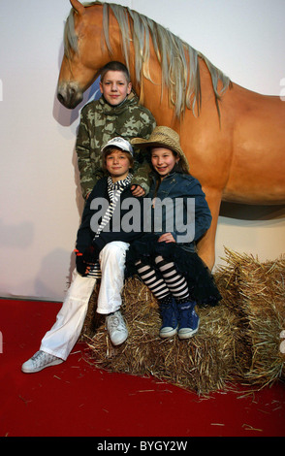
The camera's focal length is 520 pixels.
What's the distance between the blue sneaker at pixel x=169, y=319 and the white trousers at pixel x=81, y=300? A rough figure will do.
Around 57 centimeters
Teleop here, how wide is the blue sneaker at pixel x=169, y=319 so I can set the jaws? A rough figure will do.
Around 8 centimeters
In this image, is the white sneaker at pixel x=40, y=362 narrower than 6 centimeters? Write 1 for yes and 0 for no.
0
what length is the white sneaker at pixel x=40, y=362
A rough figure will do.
Around 22 centimeters
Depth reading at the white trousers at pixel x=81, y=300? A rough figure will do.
Around 301 centimeters
